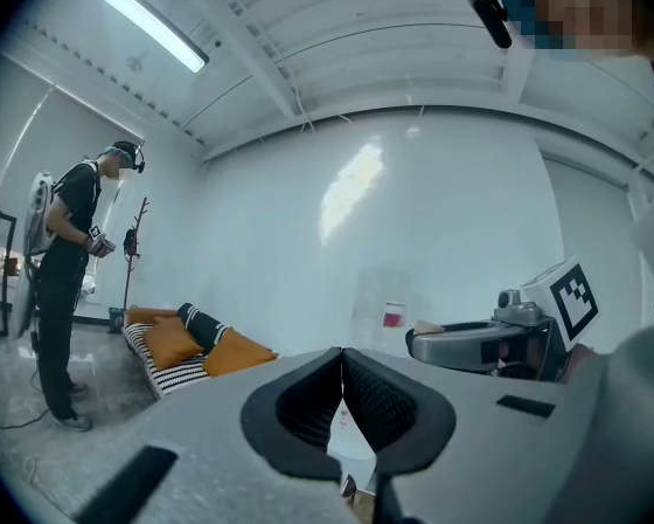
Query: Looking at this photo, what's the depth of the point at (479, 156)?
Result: 86.6 centimeters
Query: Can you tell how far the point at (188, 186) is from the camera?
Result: 224.1 centimeters
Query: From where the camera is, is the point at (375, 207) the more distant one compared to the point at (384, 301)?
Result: yep
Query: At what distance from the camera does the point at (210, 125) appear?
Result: 182.3 centimeters
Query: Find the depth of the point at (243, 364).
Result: 101.4 centimeters
